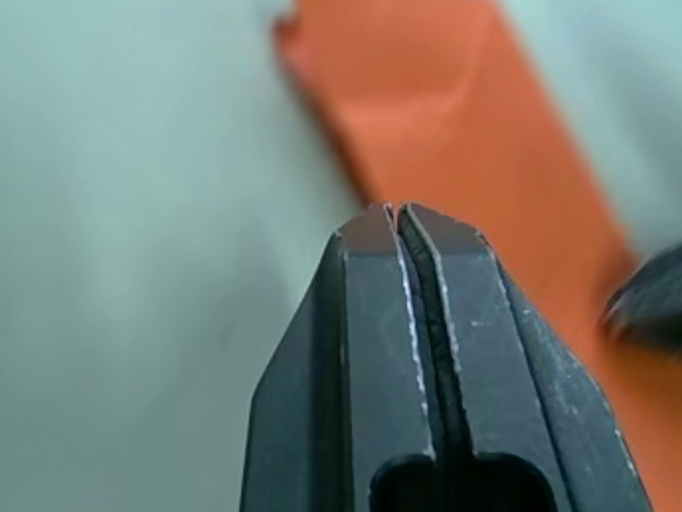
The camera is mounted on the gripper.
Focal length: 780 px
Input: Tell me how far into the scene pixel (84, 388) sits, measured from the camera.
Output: Roughly 0.116 metres from the viewpoint.
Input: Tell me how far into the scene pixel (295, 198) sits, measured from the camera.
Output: Roughly 0.154 metres from the viewpoint.
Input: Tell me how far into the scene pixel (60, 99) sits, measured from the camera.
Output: Roughly 0.143 metres from the viewpoint.
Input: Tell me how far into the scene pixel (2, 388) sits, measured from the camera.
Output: Roughly 0.111 metres from the viewpoint.
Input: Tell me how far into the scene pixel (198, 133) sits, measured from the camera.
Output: Roughly 0.152 metres from the viewpoint.
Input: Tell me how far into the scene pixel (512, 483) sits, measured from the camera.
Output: Roughly 0.063 metres from the viewpoint.
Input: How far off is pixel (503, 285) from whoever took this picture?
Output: It's roughly 0.075 metres from the lens.
